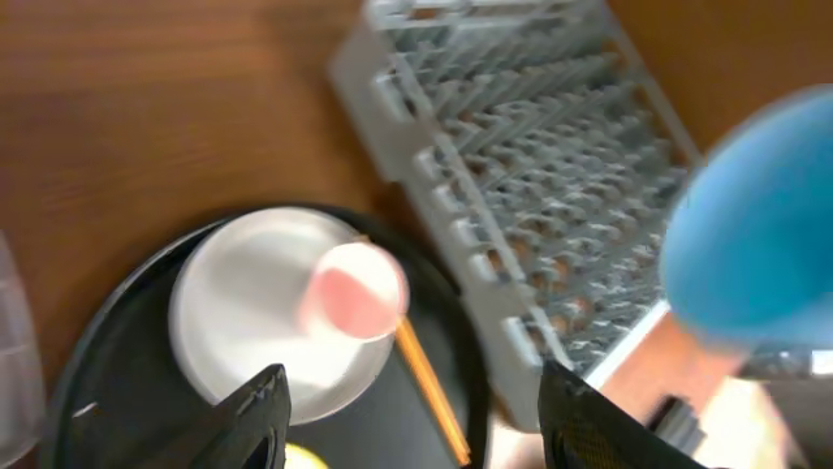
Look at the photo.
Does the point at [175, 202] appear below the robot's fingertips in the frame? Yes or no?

No.

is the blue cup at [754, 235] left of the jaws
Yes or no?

no

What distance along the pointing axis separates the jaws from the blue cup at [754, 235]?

Around 1.8 inches to go.

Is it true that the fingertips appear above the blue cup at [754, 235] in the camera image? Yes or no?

No.

